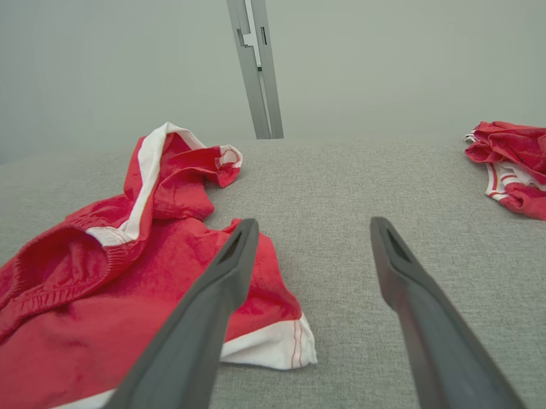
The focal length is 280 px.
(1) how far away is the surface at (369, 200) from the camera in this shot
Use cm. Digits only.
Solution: 27.1
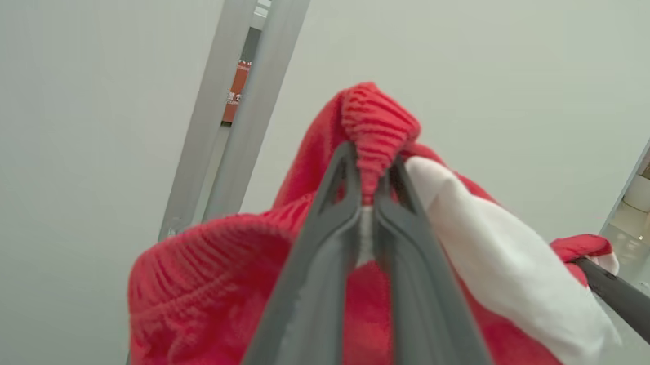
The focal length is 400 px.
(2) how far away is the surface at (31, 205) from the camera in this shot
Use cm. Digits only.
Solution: 40.3
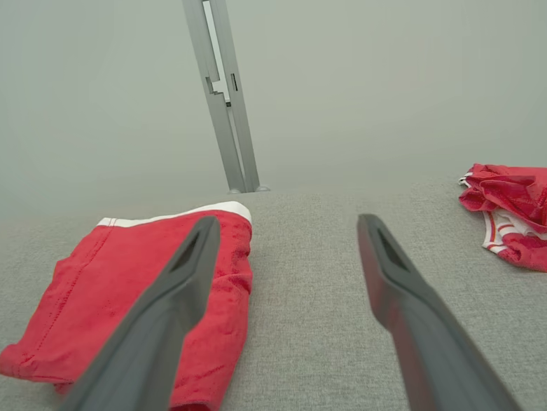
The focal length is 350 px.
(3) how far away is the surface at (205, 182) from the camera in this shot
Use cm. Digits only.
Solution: 84.5
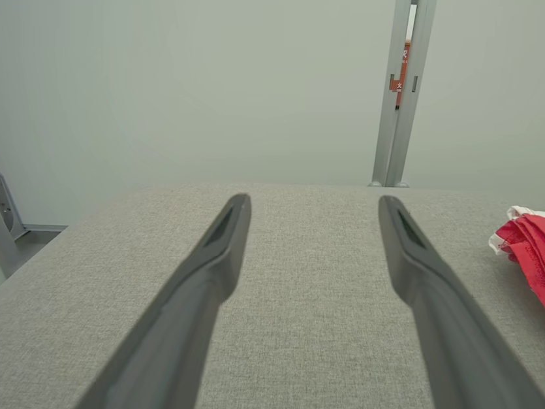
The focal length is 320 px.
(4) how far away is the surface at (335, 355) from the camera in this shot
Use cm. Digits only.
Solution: 23.5
